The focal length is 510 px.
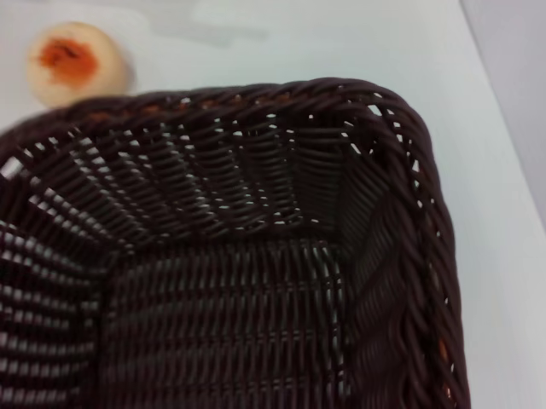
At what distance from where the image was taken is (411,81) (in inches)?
16.51

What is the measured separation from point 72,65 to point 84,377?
213 millimetres

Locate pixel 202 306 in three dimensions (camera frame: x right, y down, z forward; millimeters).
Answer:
(-51, 68, 349)

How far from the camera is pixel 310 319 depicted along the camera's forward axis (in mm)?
345

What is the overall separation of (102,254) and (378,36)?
0.280m

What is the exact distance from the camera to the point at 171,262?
1.197 ft

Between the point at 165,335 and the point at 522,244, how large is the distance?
0.258 meters

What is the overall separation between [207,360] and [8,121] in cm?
22.6

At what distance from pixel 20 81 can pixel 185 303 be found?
21.0 centimetres

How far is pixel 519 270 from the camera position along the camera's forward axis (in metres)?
0.365

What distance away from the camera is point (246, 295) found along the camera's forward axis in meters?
0.351

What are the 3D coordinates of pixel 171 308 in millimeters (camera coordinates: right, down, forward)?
(-72, 70, 350)

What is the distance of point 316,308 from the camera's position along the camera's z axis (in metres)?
0.348

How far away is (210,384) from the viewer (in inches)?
12.92

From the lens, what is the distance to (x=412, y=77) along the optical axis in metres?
0.421

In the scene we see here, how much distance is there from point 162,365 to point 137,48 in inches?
9.19

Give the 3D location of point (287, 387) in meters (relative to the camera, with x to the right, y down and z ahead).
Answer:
(0.005, 0.115, 0.327)

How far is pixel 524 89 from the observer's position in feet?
1.285
